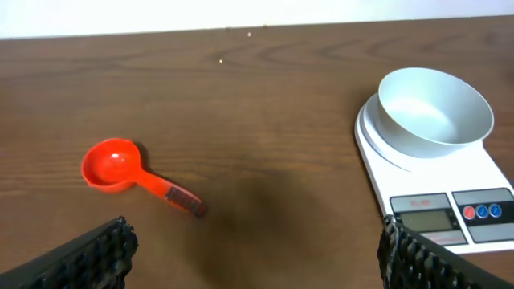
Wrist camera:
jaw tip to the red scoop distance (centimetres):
28.7
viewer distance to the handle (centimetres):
29.5
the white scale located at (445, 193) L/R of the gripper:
right
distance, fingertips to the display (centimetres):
25.6
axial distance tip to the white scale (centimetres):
16.4
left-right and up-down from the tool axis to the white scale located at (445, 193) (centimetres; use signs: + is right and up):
(20.7, -10.3)
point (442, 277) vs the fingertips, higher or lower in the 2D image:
lower
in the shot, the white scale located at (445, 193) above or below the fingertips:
above
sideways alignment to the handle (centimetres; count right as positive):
-9.6
